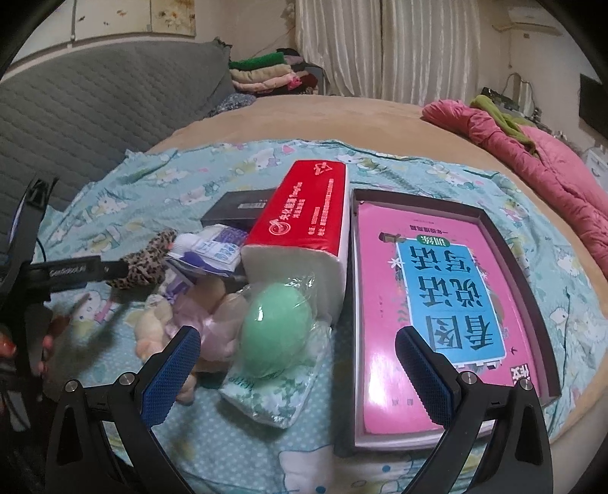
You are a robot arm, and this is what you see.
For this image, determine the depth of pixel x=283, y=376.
0.135 m

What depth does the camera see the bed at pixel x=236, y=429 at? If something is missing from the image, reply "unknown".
0.137 m

